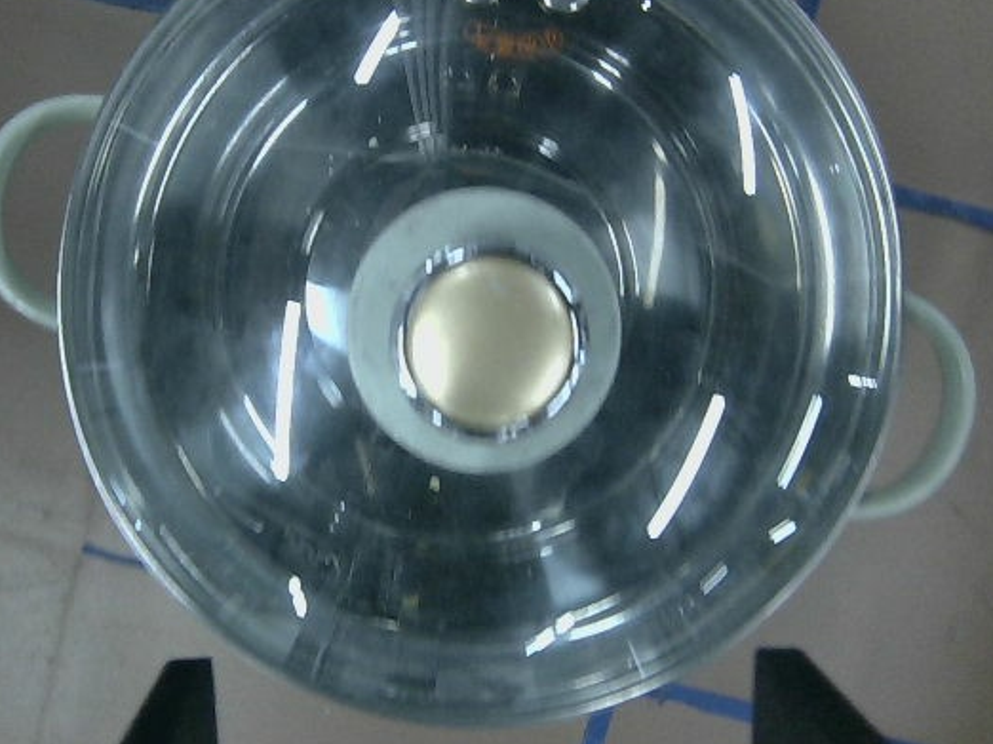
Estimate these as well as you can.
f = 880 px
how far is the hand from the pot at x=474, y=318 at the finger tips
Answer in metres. approximately 0.075 meters
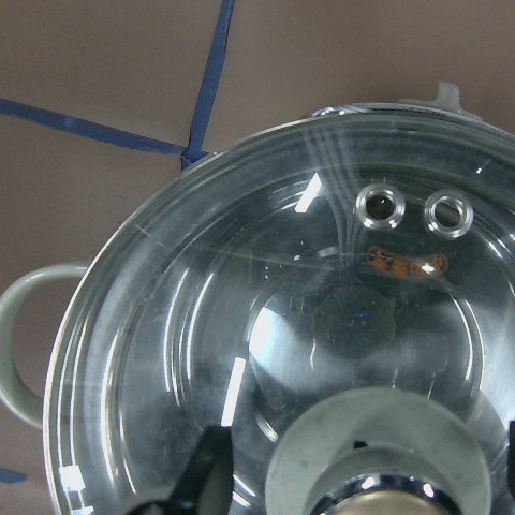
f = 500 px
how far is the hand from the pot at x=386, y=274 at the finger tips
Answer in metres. approximately 0.124 meters
